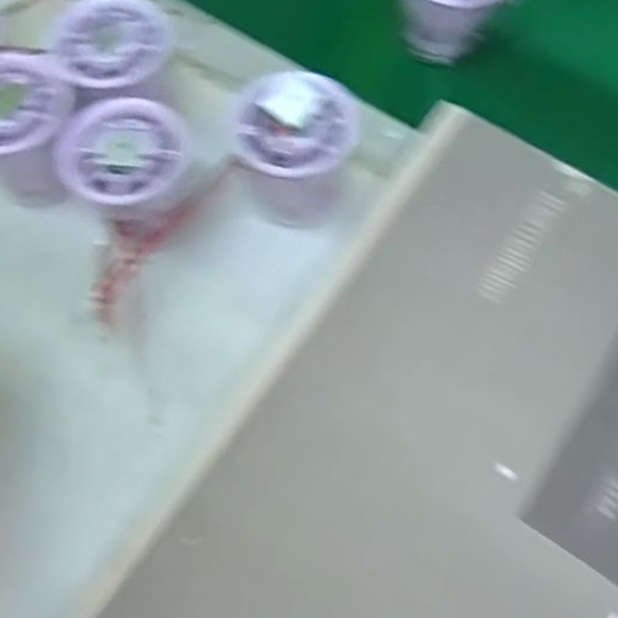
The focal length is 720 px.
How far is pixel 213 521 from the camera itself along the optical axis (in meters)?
0.321

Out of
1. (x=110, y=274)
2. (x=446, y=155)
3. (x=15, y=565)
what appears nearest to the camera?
(x=15, y=565)

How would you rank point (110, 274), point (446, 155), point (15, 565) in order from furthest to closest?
point (446, 155) → point (110, 274) → point (15, 565)

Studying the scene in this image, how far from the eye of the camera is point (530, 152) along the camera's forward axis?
378 millimetres

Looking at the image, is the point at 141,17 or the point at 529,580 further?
the point at 141,17

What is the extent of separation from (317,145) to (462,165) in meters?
0.086

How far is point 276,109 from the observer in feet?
1.101

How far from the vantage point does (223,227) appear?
362 millimetres

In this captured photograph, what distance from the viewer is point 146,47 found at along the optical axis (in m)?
0.355

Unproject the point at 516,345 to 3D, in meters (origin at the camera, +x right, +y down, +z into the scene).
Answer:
(0.100, 0.017, 0.348)

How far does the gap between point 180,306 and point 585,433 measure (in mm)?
200

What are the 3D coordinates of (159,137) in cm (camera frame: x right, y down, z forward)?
(-7.1, -8.1, 34.0)

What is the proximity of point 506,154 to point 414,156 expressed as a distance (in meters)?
0.047

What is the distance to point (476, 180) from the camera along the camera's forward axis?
372 millimetres

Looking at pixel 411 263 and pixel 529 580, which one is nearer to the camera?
pixel 529 580

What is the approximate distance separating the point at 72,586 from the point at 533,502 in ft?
0.671

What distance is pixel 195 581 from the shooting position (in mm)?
313

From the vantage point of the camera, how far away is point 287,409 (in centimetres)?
33.7

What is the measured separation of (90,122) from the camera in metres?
0.341

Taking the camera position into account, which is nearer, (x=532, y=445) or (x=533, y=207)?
(x=532, y=445)

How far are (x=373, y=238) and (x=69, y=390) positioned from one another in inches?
6.55

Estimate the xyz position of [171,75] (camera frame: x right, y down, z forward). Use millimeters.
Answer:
(-79, -134, 412)

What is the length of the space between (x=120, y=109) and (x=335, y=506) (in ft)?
0.696
